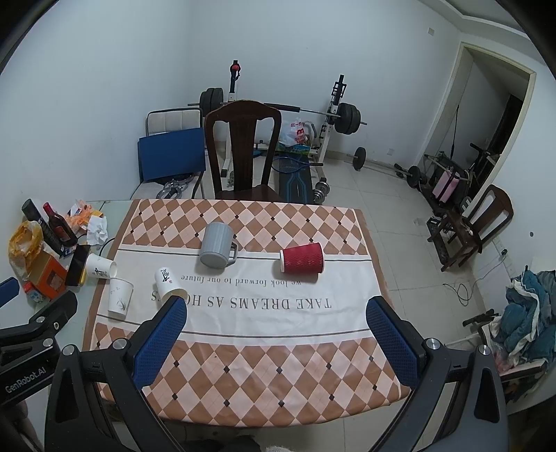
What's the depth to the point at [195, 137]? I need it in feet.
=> 4.1
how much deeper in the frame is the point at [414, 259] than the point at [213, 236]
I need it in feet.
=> 3.8
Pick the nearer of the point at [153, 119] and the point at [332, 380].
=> point at [332, 380]
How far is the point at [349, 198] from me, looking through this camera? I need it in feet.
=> 7.1
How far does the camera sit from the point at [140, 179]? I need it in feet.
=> 4.2
